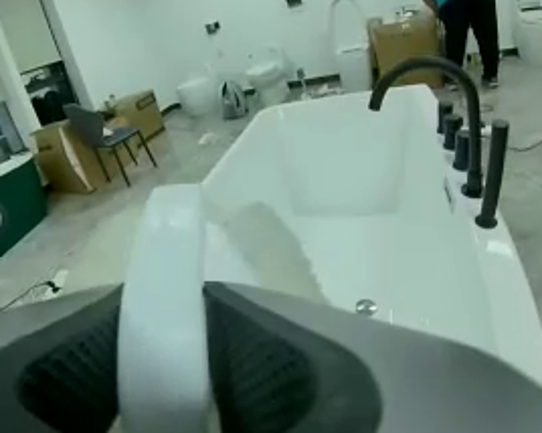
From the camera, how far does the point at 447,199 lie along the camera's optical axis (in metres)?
0.692

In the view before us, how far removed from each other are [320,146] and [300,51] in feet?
8.407

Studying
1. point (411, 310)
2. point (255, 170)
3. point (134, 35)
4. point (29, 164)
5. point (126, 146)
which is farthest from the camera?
point (134, 35)

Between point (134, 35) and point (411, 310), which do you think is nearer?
point (411, 310)

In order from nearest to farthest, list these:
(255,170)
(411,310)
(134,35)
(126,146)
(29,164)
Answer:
(411,310), (255,170), (29,164), (126,146), (134,35)

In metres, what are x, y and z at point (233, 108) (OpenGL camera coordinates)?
(-0.363, 1.126, -3.092)

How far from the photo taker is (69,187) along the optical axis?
229.6 centimetres

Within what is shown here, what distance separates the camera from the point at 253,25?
3259 millimetres

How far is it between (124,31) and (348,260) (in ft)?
12.394

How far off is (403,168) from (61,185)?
2591mm

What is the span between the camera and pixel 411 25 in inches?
92.48

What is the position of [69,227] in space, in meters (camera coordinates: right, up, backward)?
(-1.398, -0.145, -1.900)

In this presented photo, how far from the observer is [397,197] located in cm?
129.3

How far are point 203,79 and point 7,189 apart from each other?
99.58 inches

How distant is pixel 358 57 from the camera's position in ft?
8.977

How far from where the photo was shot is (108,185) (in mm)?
2393

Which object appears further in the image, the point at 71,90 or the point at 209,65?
the point at 209,65

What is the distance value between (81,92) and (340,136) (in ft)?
9.727

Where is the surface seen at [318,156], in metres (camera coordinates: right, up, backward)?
(0.214, 0.254, -1.369)

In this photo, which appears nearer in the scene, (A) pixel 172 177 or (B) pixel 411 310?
(B) pixel 411 310

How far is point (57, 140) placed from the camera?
201.0 centimetres

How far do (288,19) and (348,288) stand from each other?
3218 mm

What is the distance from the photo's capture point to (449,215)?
26.49 inches
